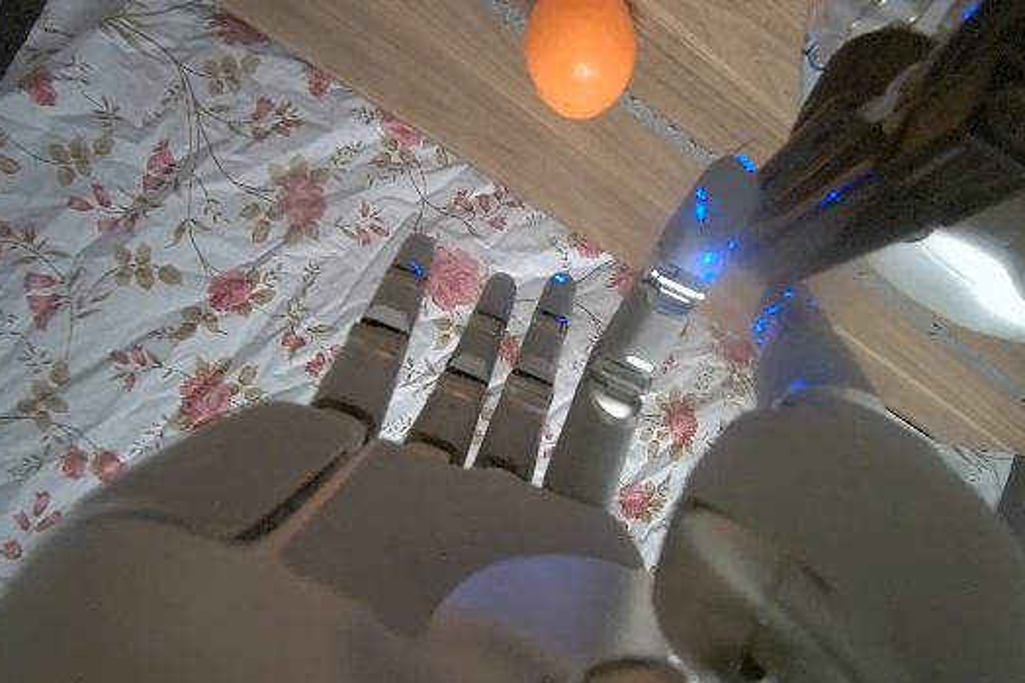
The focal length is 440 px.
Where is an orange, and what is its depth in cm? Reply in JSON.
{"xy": [581, 32], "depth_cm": 26.5}
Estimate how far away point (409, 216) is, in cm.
56.0
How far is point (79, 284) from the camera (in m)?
0.468
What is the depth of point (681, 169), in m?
0.413
